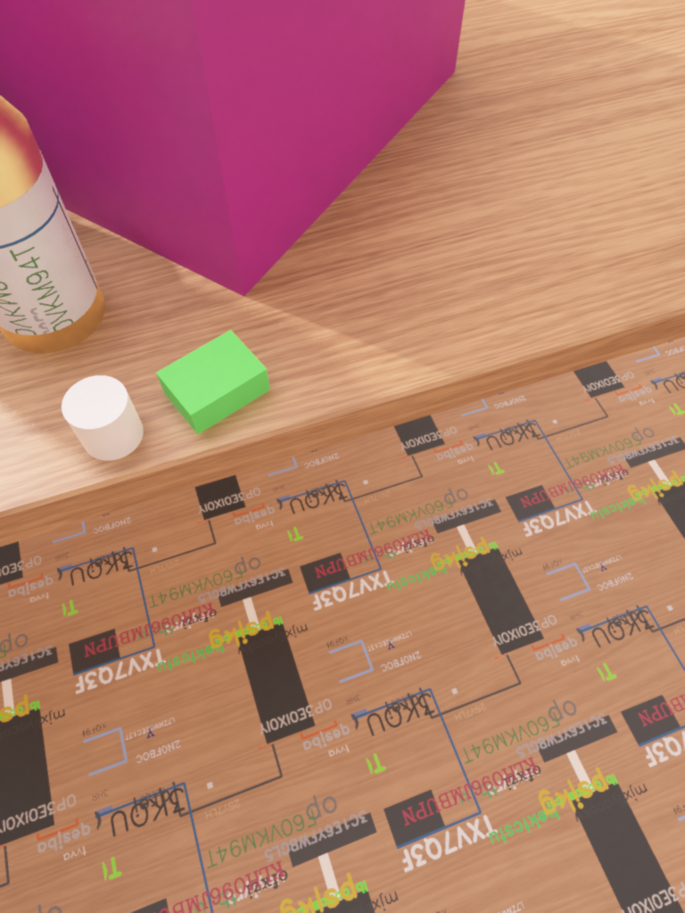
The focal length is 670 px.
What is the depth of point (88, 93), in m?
0.32
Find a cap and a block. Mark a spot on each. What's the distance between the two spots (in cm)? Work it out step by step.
Cap: pixel (103, 417), depth ≈ 30.5 cm
Block: pixel (214, 381), depth ≈ 32.9 cm
Offset across the image ≈ 5.0 cm
Depth offset = 32.9 − 30.5 = 2.4 cm
Distance = √(offset across the image² + depth offset²) = √(5.0² + 2.4²) = 5.5 cm
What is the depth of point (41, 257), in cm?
31.3
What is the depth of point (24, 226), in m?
0.30
